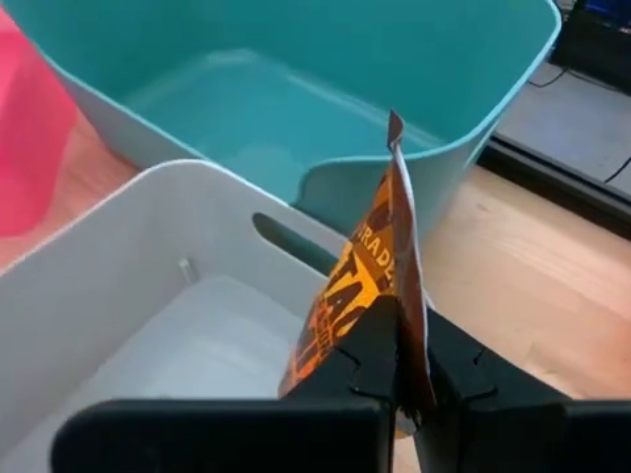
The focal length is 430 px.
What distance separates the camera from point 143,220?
0.195 meters

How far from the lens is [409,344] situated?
83 millimetres

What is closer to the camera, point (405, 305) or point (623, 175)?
point (405, 305)

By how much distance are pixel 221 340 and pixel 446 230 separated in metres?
0.154

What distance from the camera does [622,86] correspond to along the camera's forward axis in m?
1.751

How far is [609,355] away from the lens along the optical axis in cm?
22.1

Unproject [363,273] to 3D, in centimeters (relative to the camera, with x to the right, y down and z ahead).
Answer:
(1.3, 1.0, 11.4)

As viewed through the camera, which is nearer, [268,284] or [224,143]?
[268,284]

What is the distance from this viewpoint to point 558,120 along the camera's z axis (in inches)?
65.14

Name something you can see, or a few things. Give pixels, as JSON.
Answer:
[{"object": "small orange food packet", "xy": [371, 296]}]

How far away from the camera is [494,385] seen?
59mm

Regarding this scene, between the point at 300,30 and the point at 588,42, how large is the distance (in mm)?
1972

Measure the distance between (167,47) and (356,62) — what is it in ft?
0.479

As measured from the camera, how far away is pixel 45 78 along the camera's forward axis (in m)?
0.274

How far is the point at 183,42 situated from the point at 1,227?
0.614 feet

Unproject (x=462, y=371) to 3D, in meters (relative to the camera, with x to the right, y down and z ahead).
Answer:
(0.023, 0.021, 0.064)

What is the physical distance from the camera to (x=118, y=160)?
11.98 inches

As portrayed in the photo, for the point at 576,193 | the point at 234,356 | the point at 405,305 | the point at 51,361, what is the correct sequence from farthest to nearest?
the point at 576,193 → the point at 234,356 → the point at 51,361 → the point at 405,305
